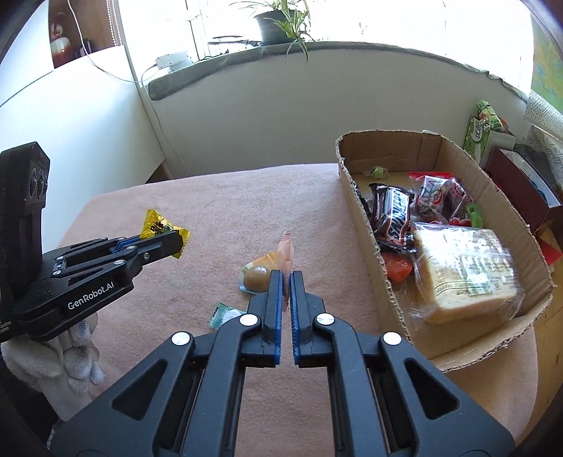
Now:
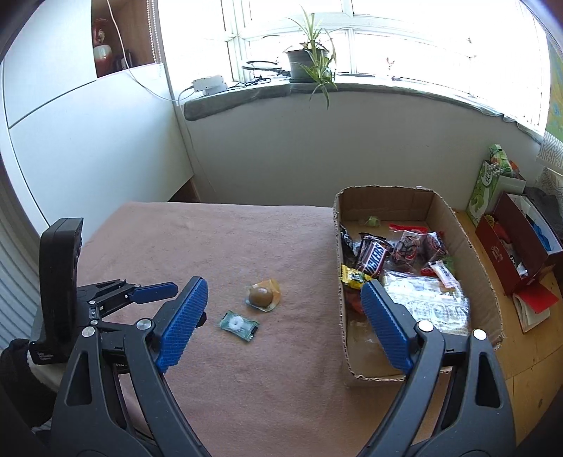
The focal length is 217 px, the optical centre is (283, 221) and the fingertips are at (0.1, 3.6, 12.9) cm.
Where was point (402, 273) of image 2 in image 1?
[433, 224]
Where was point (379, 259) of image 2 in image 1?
[405, 208]
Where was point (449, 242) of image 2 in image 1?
[468, 189]
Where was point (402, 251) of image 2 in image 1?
[424, 196]
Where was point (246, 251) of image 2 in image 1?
[231, 225]
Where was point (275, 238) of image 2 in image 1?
[266, 204]
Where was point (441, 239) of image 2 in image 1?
[461, 186]
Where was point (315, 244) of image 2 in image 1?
[316, 204]
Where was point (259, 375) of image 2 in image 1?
[277, 388]
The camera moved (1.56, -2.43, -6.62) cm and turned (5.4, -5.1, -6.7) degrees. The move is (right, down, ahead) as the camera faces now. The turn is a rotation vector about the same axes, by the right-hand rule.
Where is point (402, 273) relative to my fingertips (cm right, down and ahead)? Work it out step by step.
Match in image 1: (433, 224)
Lens distortion: too large to triangulate
Depth ≈ 21.3 cm
Right of the camera ≈ 13.4 cm
Down from the camera ≈ 5.9 cm
From the fingertips = (right, down, depth) − fingertips = (13.4, 5.9, 21.3) − (0.1, 3.6, 12.9) = (13.3, 2.3, 8.4) cm
Is that point where the fingertips would close? no
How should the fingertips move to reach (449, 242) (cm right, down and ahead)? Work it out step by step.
Match in image 1: (468, 189)
Lens distortion: too large to triangulate
Depth ≈ 23.9 cm
Right of the camera ≈ 23.5 cm
Down from the camera ≈ 2.9 cm
From the fingertips = (right, down, depth) − fingertips = (23.5, 2.9, 23.9) − (0.1, 3.6, 12.9) = (23.4, -0.7, 11.0) cm
Is that point where the fingertips would close? no
